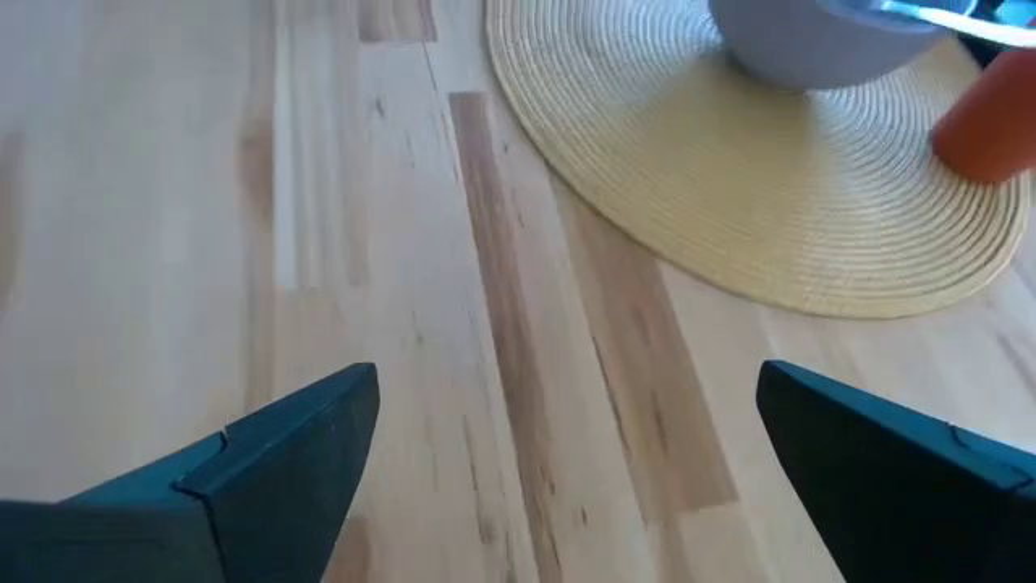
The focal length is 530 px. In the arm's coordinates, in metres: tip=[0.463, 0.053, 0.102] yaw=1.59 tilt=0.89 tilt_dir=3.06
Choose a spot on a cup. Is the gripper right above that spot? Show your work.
Cup: pixel (983, 135)
Going straight down, the gripper lands at: (521, 481)
Offset right in the picture ≈ 0.271 m
Offset up in the picture ≈ 0.198 m
Picture right, in the arm's axes = (cos(yaw), sin(yaw)) = (cos(1.59), sin(1.59)) = (-0.019, 1.000)
Picture up, in the arm's axes = (-sin(yaw), cos(yaw)) = (-1.000, -0.019)
Move = offset right × picture right + offset up × picture up = 0.271 × (-0.019, 1.000) + 0.198 × (-1.000, -0.019) = (-0.203, 0.267) m
New position = tip + move = (0.463, 0.053) + (-0.203, 0.267) = (0.260, 0.320) m
Distance to move = √((-0.203)² + 0.267²) = 0.335 m
Lined up (within 0.02 m)? 0.335 ≥ 0.02, so no
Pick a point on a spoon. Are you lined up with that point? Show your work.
Spoon: pixel (1009, 34)
Going straight down, the gripper lands at: (521, 481)
Offset right in the picture ≈ 0.214 m
Offset up in the picture ≈ 0.185 m
Picture right, in the arm's axes = (cos(yaw), sin(yaw)) = (cos(1.59), sin(1.59)) = (-0.019, 1.000)
Picture up, in the arm's axes = (-sin(yaw), cos(yaw)) = (-1.000, -0.019)
Move = offset right × picture right + offset up × picture up = 0.214 × (-0.019, 1.000) + 0.185 × (-1.000, -0.019) = (-0.189, 0.210) m
New position = tip + move = (0.463, 0.053) + (-0.189, 0.210) = (0.274, 0.263) m
Distance to move = √((-0.189)² + 0.210²) = 0.283 m
Lined up (within 0.02 m)? 0.283 ≥ 0.02, so no
